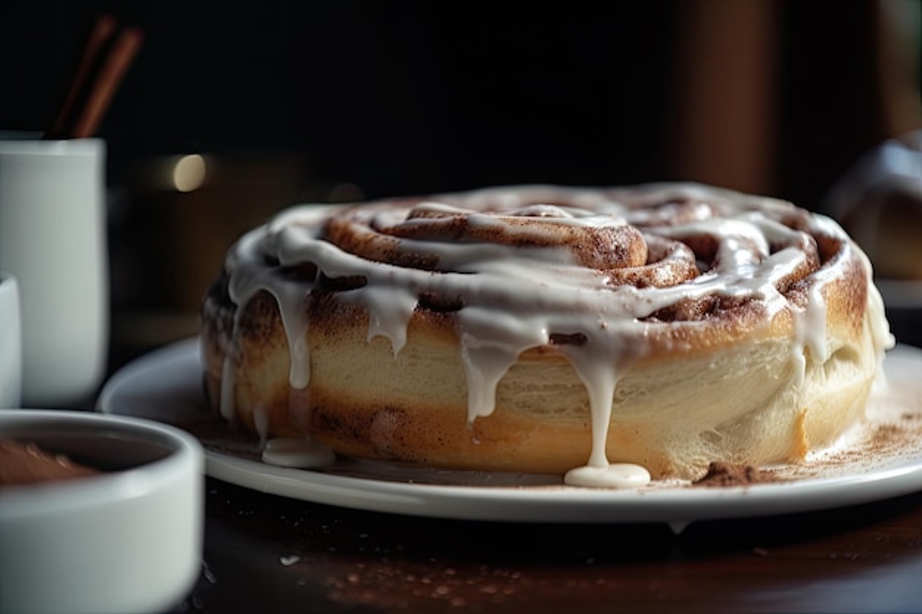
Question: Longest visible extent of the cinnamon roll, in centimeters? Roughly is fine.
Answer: Best guess, 12 centimetres.

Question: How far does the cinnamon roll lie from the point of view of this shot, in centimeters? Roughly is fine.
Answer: 32 centimetres or so.

